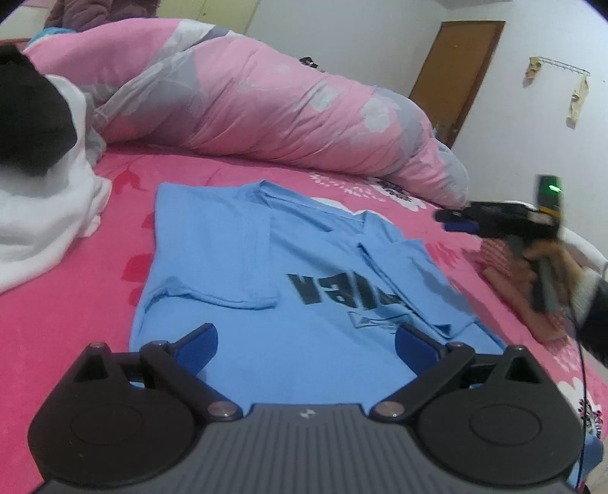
Prompt: Checking: how far is the rolled quilt at (265, 102) from my camera right now? Tell me briefly.
Response: 17.8 inches from the camera.

Prompt: Could you work out the distance between the pink bedspread at (68, 304) and the rolled quilt at (265, 102)? Tell me briefly.
Response: Straight line: 17.6 inches.

Prompt: Looking at this photo, what's the depth of the pink bedspread at (68, 304)? Tell me briefly.
Response: Roughly 6.2 inches from the viewpoint.

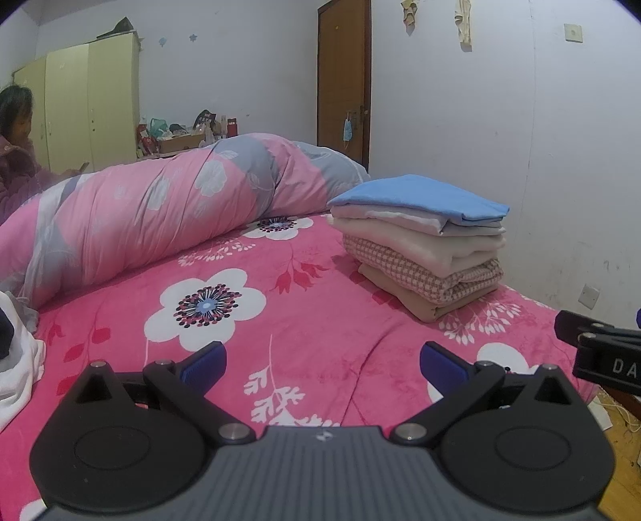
Prompt: Checking: how far is the spot at pixel (320, 212) from my camera right now? Tell me briefly.
Response: 41.3 inches from the camera.

Prompt: Could you work out the distance between the spot at pixel (347, 56) and the white wall at (521, 140)? Tell me briefly.
Response: Straight line: 63.5 inches.

Prompt: Looking at this photo, what's the depth of the spot at pixel (307, 131)? Tell me briefly.
Response: Roughly 105.9 inches from the viewpoint.

